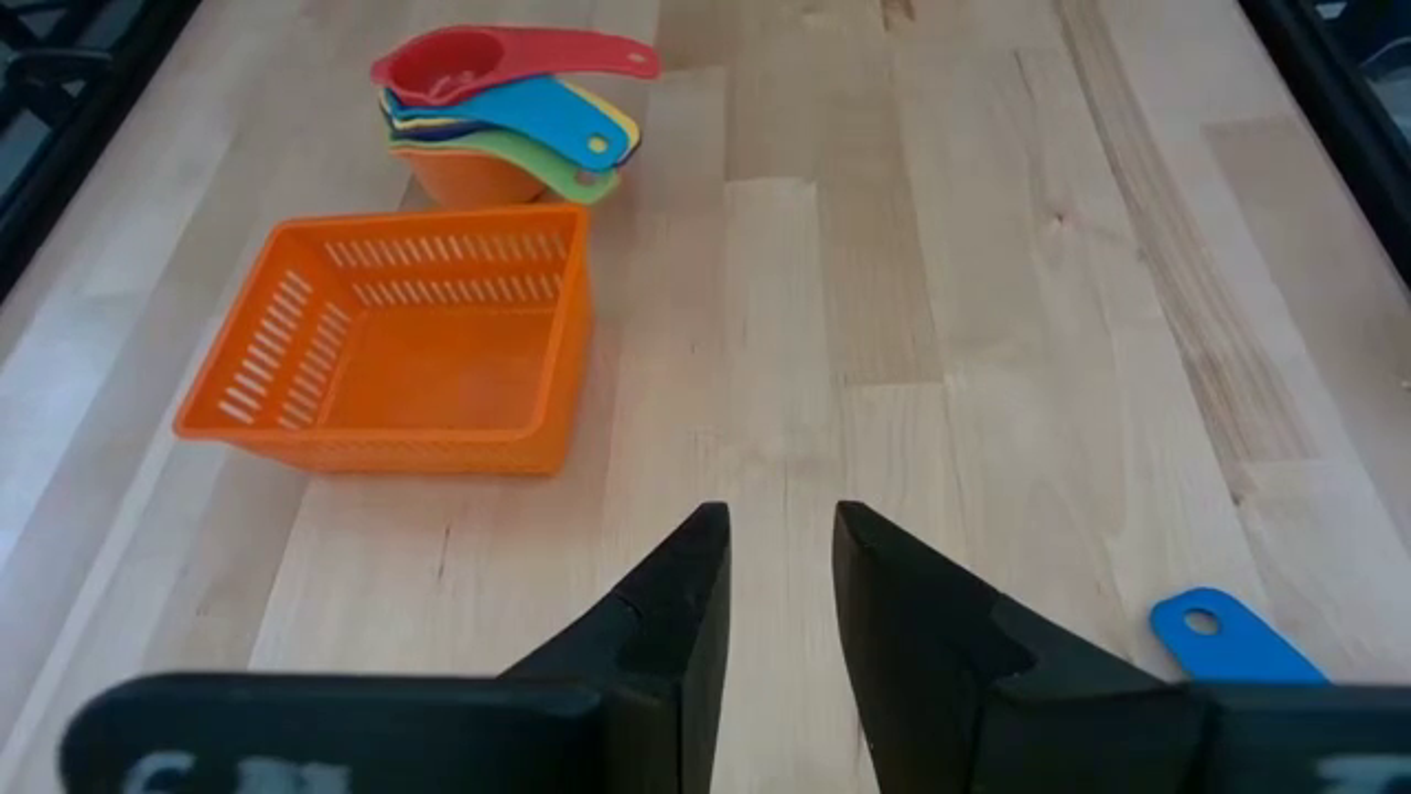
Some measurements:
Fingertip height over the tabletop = 160 millimeters
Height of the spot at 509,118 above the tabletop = 63 millimeters
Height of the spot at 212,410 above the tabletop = 49 millimeters
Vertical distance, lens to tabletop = 264 millimeters
